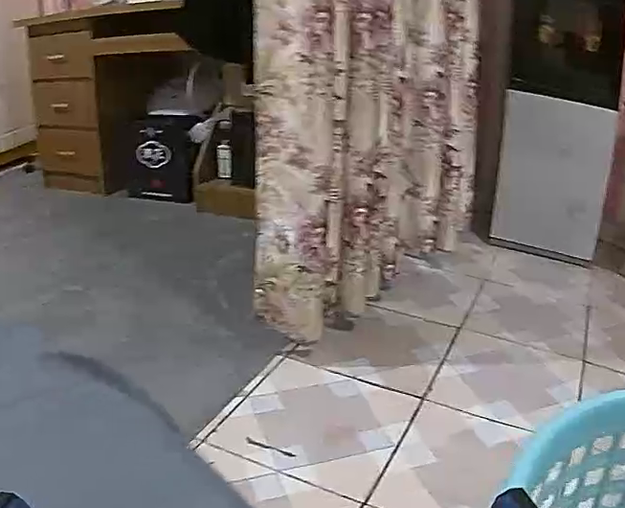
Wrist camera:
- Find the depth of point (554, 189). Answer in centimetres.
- 169.5 centimetres
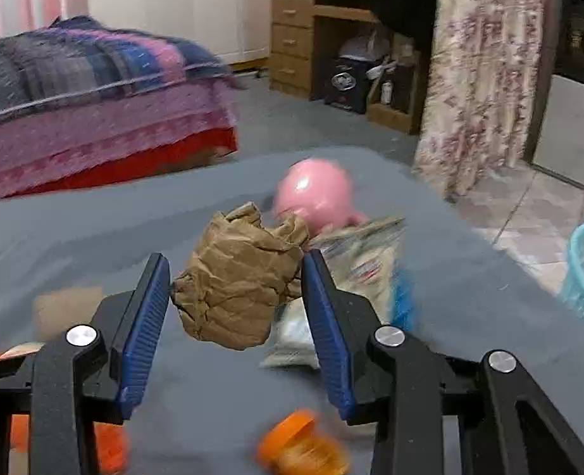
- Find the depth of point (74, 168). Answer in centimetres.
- 103.6 centimetres
